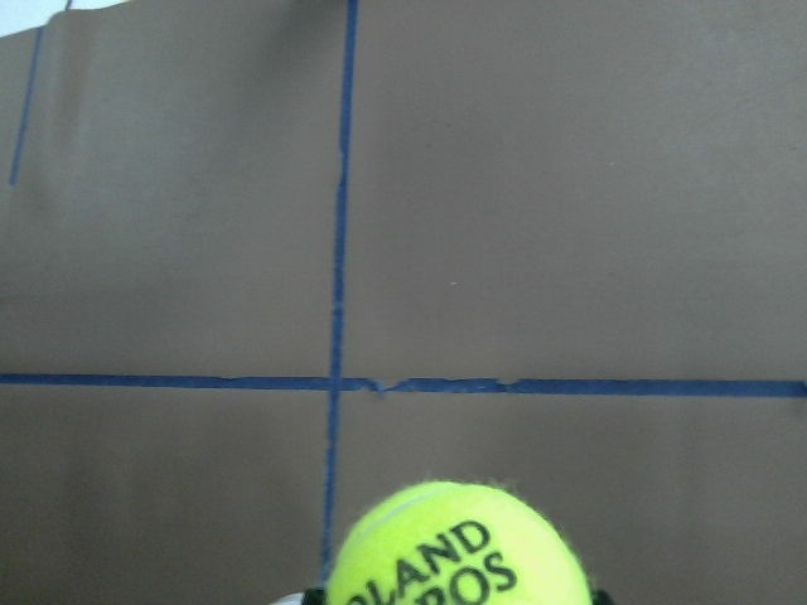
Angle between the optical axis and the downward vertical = 24°
